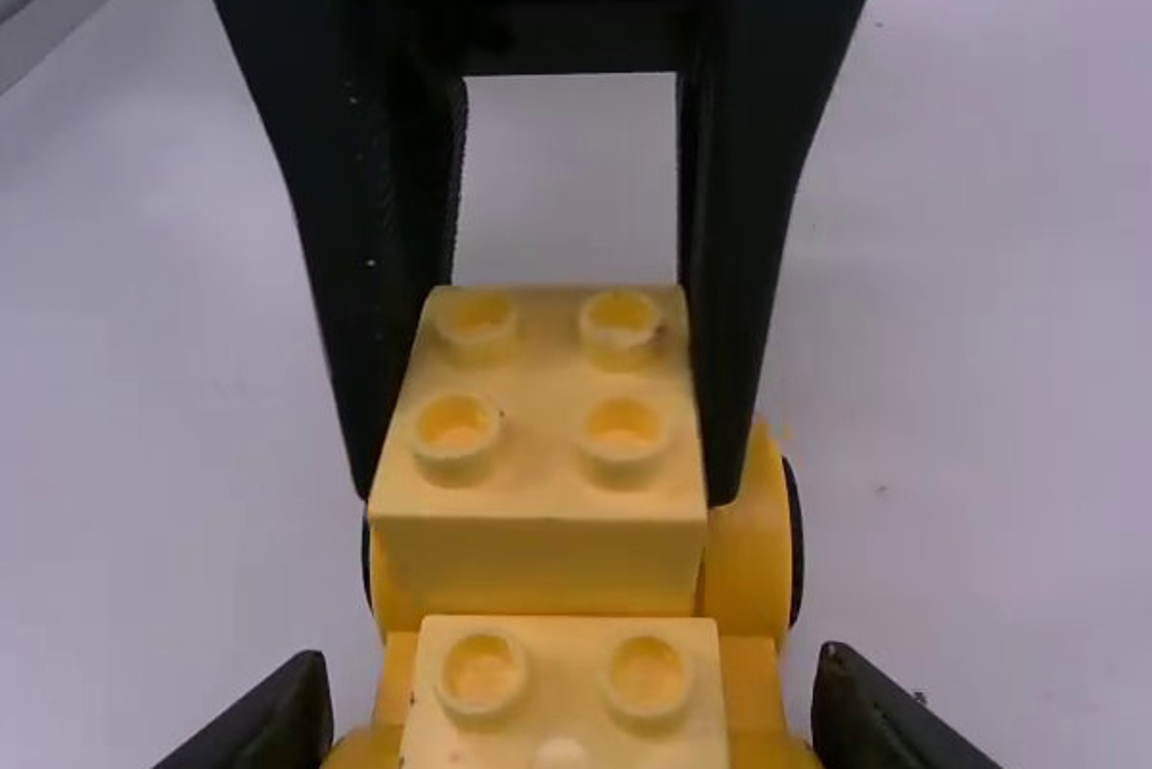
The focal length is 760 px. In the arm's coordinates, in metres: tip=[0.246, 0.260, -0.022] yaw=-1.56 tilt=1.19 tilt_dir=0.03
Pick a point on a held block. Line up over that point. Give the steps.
Held block: at (539, 419)
Spot straight below the gripper: (575, 692)
Error right in the picture ≈ -0.002 m
Error up in the picture ≈ 0.015 m
Picture right, in the arm's axes = (cos(yaw), sin(yaw)) = (cos(-1.56), sin(-1.56)) = (0.011, -1.000)
Picture up, in the arm's axes = (-sin(yaw), cos(yaw)) = (1.000, 0.011)
Move = error right * picture right + error up * picture up = -0.002 * (0.011, -1.000) + 0.015 * (1.000, 0.011) = (0.015, 0.002) m
Target = tip + move = (0.246, 0.260) + (0.015, 0.002) = (0.261, 0.262) m
Distance to move = sqrt(0.015^2 + 0.002^2) = 0.015 m
Lined up to begin with (within 0.02 m)? 0.015 < 0.02, so yes
